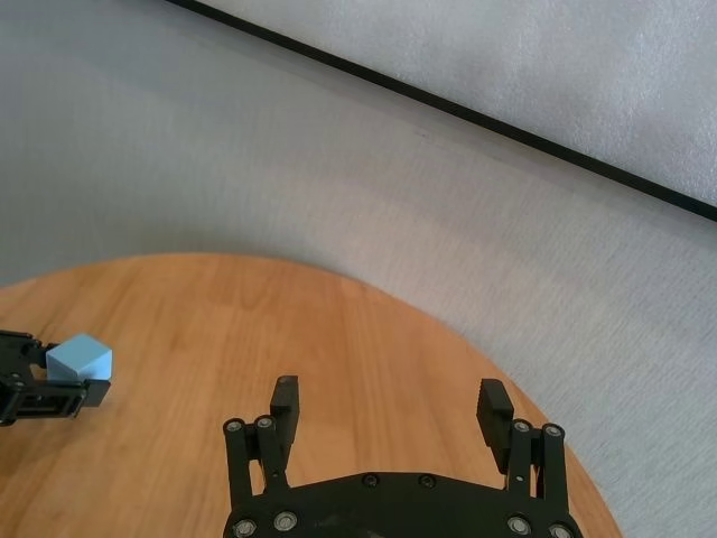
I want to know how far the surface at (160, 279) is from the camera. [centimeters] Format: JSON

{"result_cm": 46.9}

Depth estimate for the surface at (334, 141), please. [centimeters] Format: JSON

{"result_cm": 52.9}

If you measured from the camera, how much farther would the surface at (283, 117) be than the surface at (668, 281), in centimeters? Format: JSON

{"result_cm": 9.4}

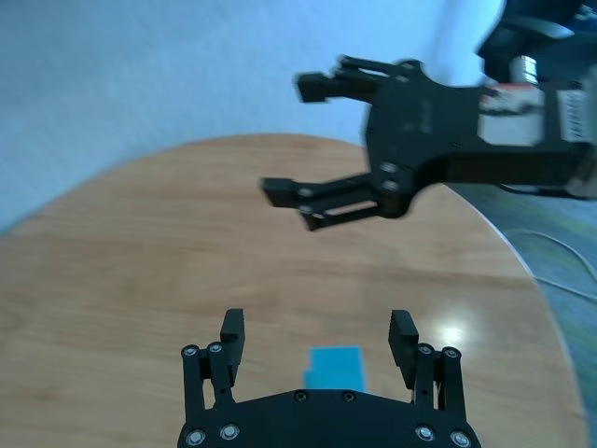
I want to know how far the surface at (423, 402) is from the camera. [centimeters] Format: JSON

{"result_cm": 12.2}

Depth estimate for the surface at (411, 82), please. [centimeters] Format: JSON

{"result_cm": 19.5}

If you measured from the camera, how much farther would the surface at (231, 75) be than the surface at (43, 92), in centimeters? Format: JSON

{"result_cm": 21.2}

